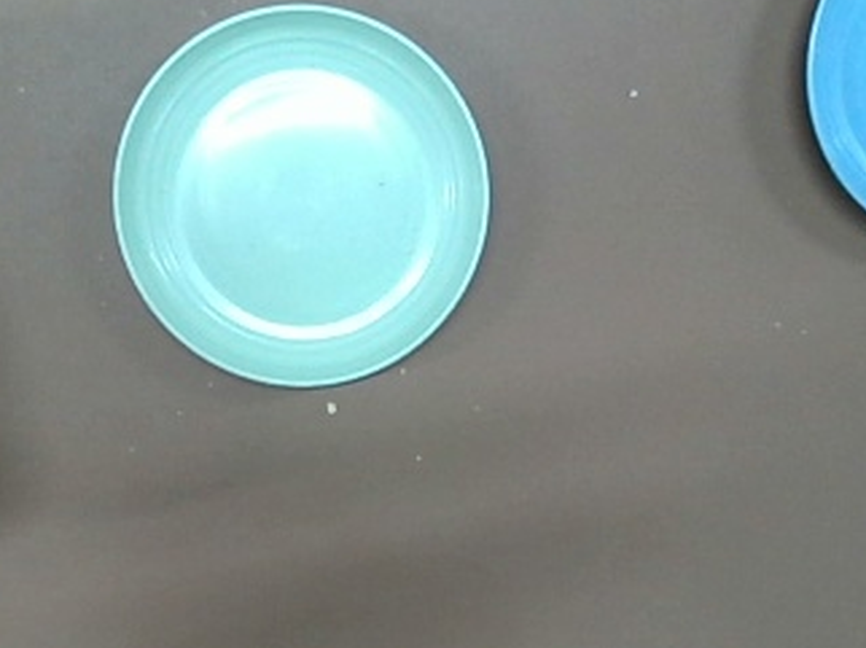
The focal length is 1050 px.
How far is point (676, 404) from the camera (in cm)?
60.1
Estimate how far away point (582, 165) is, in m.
0.573
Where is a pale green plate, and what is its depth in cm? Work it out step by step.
Pixel: (302, 197)
Edges: (216, 25), (386, 364)
Span in pixels = sqrt((386 - 216)^2 + (364 - 25)^2) = 379 px
Physical span ≈ 19.8 cm
Distance = focal length * physical span / span in pixels = 1050 * 19.8 / 379 = 54.9 cm
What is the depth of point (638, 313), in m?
0.590
